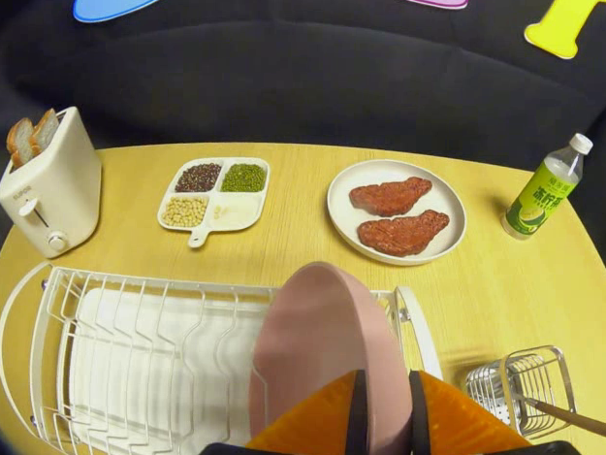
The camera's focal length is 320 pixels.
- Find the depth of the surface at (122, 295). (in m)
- 0.339 m
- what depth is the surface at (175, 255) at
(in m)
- 0.392 m
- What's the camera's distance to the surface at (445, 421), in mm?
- 82 mm
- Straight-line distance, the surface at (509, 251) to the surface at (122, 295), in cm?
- 53.4 cm
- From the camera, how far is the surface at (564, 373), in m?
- 0.185 m
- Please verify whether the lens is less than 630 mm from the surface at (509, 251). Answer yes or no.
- yes
